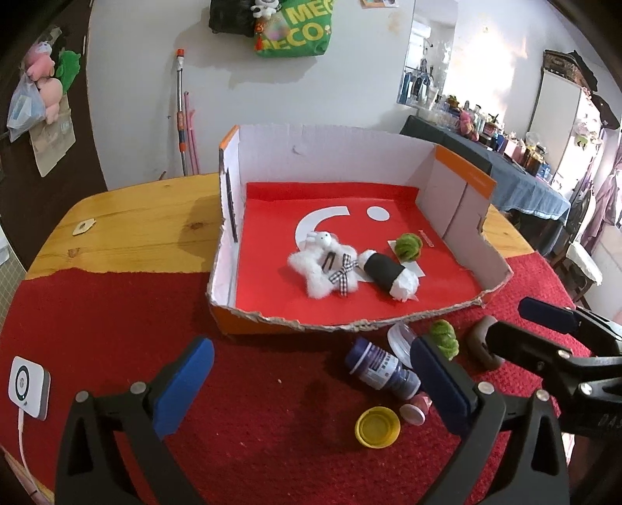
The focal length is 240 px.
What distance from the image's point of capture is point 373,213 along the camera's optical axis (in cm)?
31.2

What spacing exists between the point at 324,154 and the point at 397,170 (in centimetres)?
10.9

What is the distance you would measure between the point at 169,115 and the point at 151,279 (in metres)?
1.165

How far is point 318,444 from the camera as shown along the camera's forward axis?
126 millimetres

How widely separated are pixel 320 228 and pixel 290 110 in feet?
3.423

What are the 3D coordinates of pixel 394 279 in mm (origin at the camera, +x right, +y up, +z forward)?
(74, -9, 204)

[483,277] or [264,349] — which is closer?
[264,349]

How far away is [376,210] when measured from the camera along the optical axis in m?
0.318

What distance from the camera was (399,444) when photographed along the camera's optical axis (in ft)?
0.412

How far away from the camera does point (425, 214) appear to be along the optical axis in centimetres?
32.7

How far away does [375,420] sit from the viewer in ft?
0.444

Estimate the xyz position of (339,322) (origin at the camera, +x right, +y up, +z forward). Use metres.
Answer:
(0.022, -0.042, 0.185)

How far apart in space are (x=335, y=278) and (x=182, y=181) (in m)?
0.339

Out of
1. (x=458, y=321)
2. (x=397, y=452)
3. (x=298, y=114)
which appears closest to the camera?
(x=397, y=452)

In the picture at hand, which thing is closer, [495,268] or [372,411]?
[372,411]

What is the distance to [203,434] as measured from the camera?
0.121m

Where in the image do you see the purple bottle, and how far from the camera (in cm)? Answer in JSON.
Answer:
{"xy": [383, 367], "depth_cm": 14.5}

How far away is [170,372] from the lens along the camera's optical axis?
7.2cm
